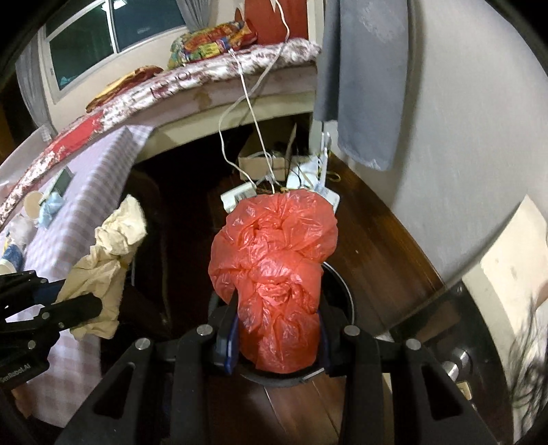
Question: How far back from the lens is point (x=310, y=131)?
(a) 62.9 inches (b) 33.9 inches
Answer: (b) 33.9 inches

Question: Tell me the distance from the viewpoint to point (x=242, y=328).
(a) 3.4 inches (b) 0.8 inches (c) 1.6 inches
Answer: (a) 3.4 inches

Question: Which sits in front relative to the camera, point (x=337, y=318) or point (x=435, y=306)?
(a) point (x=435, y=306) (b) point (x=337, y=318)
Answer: (b) point (x=337, y=318)

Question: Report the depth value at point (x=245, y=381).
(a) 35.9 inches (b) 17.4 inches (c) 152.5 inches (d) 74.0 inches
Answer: (b) 17.4 inches

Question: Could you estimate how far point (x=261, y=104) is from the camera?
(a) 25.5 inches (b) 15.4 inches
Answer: (a) 25.5 inches

